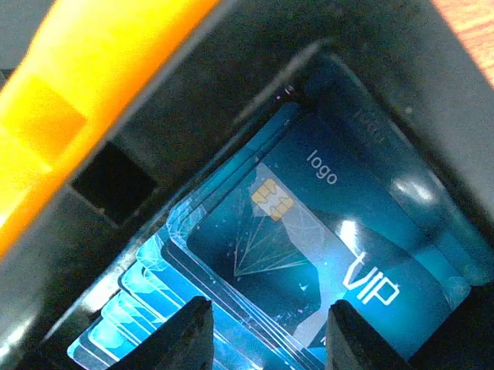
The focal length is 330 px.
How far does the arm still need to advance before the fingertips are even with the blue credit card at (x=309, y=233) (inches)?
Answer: About 0.6 inches
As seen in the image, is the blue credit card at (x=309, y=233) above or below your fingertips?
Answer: Above
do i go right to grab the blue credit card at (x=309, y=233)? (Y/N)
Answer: Y
